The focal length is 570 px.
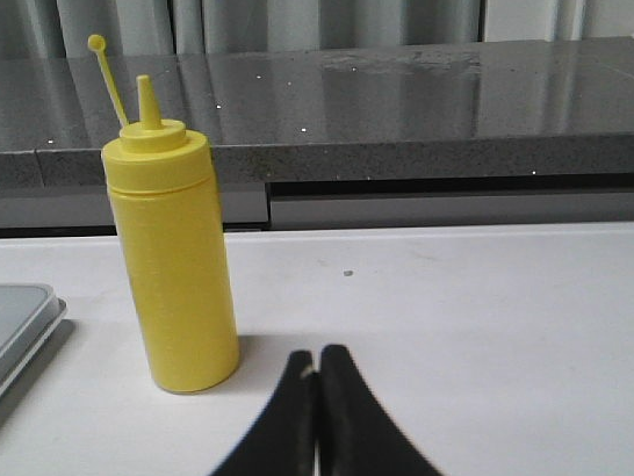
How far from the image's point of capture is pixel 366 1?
1.121 metres

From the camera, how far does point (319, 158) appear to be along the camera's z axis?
0.557 metres

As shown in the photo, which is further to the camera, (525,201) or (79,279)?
(525,201)

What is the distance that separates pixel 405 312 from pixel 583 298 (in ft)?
0.471

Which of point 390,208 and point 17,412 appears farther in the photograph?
point 390,208

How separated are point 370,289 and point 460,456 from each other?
0.185m

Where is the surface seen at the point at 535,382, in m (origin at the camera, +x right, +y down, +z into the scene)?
(0.144, 0.095, 0.378)

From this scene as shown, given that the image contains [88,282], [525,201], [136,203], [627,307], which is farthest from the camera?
[525,201]

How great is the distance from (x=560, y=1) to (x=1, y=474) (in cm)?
111.3

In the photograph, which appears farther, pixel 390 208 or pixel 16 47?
pixel 16 47

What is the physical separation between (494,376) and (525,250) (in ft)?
0.623

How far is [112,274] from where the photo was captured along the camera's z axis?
21.12 inches

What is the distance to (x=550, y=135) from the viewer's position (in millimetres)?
542

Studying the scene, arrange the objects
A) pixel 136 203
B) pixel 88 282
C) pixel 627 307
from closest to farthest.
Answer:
pixel 136 203, pixel 627 307, pixel 88 282

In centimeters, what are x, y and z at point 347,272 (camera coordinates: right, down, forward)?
(2.8, 3.1, 51.8)

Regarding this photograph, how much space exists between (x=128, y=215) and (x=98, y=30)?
963mm

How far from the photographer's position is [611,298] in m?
0.461

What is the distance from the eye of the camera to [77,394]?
0.389m

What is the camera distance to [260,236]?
1.950ft

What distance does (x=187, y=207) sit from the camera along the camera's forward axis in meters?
0.327

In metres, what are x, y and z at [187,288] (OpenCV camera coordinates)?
(-0.078, 0.031, 0.347)

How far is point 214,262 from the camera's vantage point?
0.353m

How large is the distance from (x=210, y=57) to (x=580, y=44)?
0.656 metres
